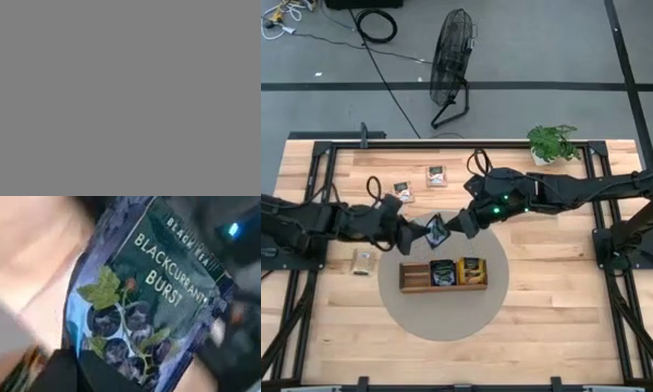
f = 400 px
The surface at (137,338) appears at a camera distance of 11.4 cm.
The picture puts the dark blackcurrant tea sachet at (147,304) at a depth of 11.4 cm.
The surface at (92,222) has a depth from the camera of 61.5 cm.
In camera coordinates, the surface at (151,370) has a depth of 12.0 cm.
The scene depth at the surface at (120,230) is 10.5 cm.
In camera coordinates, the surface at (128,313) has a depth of 11.1 cm.
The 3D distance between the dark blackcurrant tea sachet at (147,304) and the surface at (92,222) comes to 51.6 cm.
